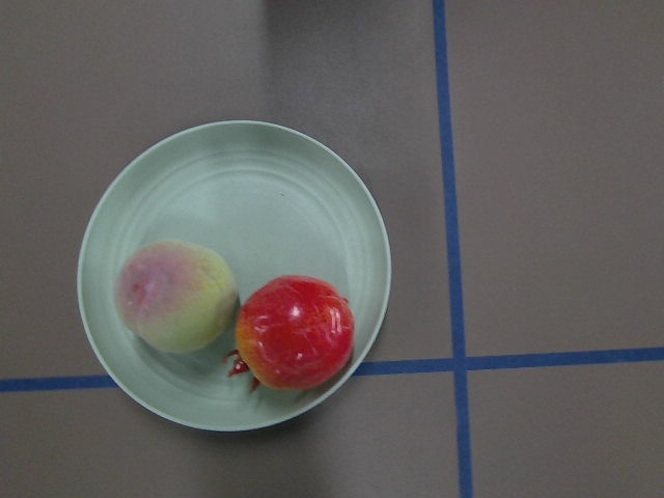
> If I'm looking through this camera, how far away is the surface at (545, 217), in millimeters?
About 382 millimetres.
> Tell me the distance between the camera and the surface at (97, 65). Answer in millimeters.
About 401 millimetres.
> what is distance between the surface at (646, 106) and the surface at (97, 65)
Answer in millimeters.
About 458 millimetres.
> How far away does the surface at (562, 445) sit from the point where this was shot, in millimeters?
About 362 millimetres.
> The surface at (407, 243) — depth, in millimeters?
About 380 millimetres.
> Guess how far the surface at (218, 86) is from the lens. Answer in millimeters.
About 397 millimetres.
> What distance is the surface at (646, 106) from the camera at, in millimeters?
About 392 millimetres.
